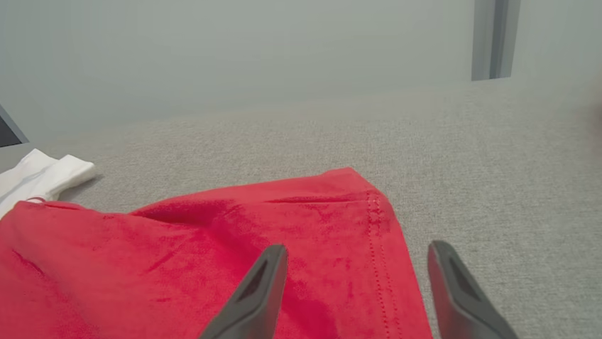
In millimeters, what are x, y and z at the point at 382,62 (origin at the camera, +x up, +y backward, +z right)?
(182, -619, 140)

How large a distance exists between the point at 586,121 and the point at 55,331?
1.087 feet

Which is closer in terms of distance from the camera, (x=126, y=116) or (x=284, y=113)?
(x=284, y=113)

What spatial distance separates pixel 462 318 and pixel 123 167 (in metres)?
0.310

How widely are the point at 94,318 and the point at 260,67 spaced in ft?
1.875

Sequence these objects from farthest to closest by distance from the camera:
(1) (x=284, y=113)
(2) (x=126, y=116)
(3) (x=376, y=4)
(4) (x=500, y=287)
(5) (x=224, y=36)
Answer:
(2) (x=126, y=116) → (5) (x=224, y=36) → (3) (x=376, y=4) → (1) (x=284, y=113) → (4) (x=500, y=287)

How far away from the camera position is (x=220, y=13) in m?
0.636

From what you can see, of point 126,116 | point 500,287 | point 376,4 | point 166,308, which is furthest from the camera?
point 126,116

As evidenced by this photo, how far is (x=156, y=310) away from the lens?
154 mm

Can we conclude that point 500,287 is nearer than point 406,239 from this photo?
Yes

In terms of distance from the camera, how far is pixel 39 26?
71.4 centimetres

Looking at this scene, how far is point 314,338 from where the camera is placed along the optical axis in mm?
130

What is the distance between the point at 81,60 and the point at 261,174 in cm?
63.9

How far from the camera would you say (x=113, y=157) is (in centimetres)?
34.5

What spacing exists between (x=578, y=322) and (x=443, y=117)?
0.187 m

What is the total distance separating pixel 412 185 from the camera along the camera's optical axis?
0.203m

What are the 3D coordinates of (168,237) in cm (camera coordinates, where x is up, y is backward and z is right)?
(-3.6, -19.2, -6.9)

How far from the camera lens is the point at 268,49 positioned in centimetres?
64.9

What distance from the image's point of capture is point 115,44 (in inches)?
27.67

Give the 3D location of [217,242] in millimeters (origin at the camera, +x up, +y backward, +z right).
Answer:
(-38, -184, -43)

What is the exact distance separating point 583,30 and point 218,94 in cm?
63.5

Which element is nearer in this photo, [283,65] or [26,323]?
[26,323]

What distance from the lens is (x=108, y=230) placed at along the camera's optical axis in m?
0.197
